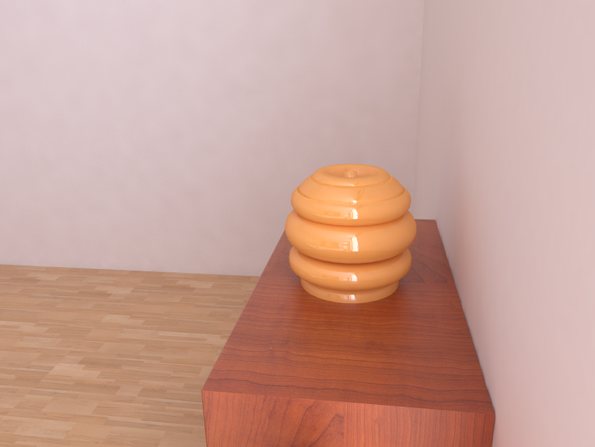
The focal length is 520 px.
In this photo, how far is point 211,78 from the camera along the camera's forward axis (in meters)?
2.30

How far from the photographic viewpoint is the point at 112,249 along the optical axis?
8.75ft

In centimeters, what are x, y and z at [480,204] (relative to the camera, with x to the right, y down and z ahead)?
(30, -3, 83)

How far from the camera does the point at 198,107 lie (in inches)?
92.6

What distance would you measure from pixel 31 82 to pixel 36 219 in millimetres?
697

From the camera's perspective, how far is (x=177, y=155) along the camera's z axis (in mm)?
2443

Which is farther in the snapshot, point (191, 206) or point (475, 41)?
point (191, 206)

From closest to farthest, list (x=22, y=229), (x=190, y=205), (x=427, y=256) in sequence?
(x=427, y=256) → (x=190, y=205) → (x=22, y=229)

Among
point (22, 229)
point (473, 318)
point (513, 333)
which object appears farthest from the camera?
point (22, 229)

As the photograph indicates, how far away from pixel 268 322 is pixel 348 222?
23 centimetres

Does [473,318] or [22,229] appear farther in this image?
[22,229]

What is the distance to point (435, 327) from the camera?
0.90 m

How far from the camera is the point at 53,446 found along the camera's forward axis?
151 centimetres

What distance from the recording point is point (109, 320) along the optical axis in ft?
7.20

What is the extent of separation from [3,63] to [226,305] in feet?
5.09

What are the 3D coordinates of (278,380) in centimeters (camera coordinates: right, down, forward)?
(-3, 23, 77)

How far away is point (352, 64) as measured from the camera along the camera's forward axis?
219cm

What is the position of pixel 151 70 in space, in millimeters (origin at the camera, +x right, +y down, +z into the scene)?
(-658, -690, 2330)

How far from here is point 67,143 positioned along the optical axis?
8.23ft

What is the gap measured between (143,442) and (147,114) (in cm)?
147

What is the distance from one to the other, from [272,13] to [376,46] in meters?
0.46

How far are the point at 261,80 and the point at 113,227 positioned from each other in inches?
42.2

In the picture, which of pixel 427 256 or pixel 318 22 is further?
pixel 318 22
